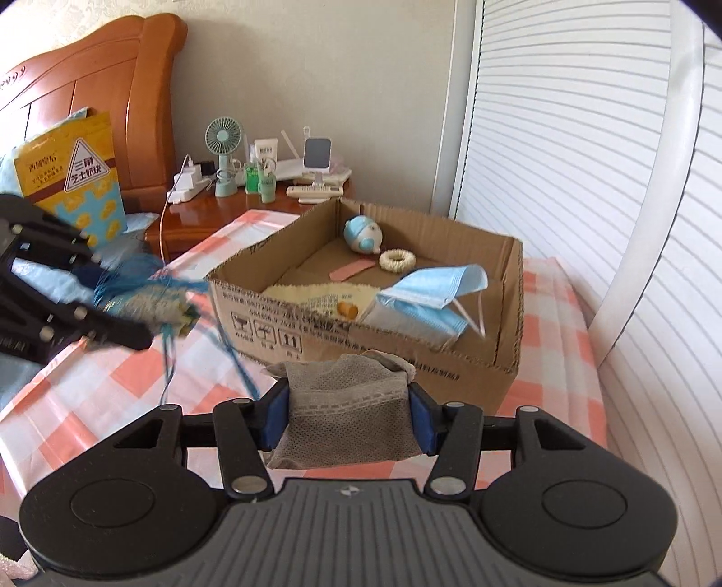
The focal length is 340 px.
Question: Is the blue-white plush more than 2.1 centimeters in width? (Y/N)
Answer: Y

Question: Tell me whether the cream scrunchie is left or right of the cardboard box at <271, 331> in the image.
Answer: right

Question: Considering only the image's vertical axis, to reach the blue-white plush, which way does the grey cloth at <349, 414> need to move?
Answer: up

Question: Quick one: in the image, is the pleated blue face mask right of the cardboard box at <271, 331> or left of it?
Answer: right

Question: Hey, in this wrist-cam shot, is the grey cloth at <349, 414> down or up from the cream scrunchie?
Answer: down

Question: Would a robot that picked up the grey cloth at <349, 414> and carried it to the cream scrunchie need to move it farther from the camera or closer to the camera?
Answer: farther

